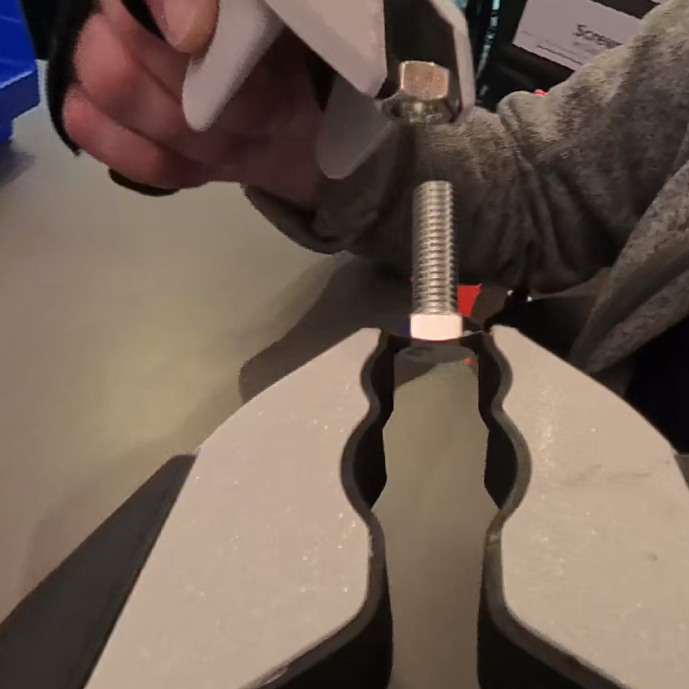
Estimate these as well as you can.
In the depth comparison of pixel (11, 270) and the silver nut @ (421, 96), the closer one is the silver nut @ (421, 96).
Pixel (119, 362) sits 13.4 inches from the camera.
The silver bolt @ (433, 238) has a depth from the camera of 5.4 inches.
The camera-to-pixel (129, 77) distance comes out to 8.6 inches.
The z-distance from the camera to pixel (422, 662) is 8.8 inches.
